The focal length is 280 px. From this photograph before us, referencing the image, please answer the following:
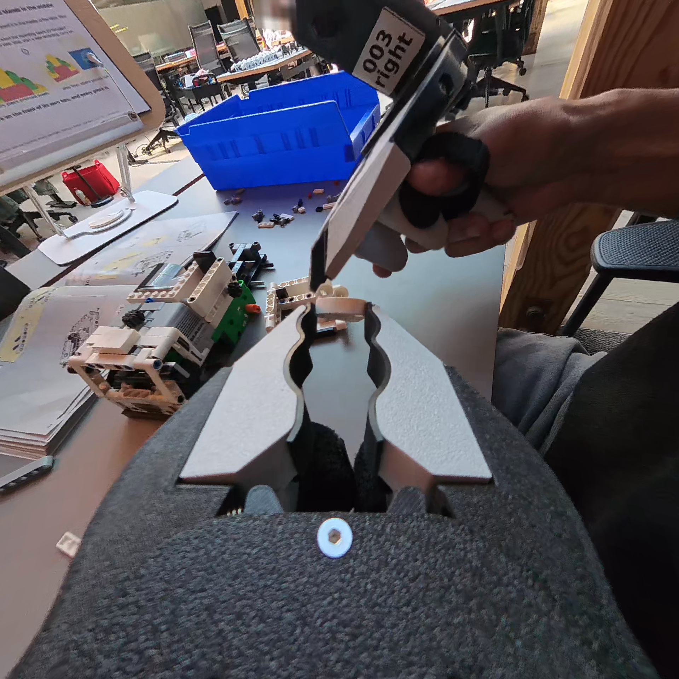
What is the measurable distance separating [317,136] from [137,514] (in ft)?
1.581

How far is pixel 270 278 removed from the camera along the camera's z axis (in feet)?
1.056

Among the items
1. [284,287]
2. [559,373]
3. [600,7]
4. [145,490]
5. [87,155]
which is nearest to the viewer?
[145,490]

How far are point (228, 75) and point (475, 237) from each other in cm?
359.9

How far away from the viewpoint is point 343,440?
186 millimetres

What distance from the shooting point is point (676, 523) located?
0.409 ft

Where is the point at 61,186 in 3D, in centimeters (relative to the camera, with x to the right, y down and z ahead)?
(-340.4, -187.9, 349.1)

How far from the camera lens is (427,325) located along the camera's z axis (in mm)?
236

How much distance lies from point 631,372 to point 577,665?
0.746 feet

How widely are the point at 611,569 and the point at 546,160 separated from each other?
0.231 m

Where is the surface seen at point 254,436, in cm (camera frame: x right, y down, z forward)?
(-2.1, 2.4, 7.2)

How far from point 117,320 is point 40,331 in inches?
7.43

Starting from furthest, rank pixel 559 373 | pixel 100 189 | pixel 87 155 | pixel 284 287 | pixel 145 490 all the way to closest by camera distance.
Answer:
1. pixel 100 189
2. pixel 87 155
3. pixel 559 373
4. pixel 284 287
5. pixel 145 490

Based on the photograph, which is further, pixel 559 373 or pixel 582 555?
pixel 559 373

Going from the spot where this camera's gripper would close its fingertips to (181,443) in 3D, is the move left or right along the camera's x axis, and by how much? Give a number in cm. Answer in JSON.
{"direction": "left", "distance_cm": 3.9}

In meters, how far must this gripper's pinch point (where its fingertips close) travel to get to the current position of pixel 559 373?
0.308

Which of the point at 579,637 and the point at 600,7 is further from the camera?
the point at 600,7

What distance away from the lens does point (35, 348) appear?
30.5cm

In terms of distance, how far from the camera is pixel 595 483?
179 millimetres

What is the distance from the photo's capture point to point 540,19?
11.379ft

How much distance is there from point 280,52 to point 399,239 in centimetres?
380.3

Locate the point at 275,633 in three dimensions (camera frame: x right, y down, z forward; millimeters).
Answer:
(-9, 41, 40)

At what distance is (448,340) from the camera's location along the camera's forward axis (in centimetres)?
22.3

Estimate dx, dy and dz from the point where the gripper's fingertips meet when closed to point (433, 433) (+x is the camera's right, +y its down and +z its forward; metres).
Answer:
(0.024, 0.038, -0.080)

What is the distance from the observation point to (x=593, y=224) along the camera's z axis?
27.00 inches

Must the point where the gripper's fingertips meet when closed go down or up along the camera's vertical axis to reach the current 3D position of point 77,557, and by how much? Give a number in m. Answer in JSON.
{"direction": "down", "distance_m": 0.053}
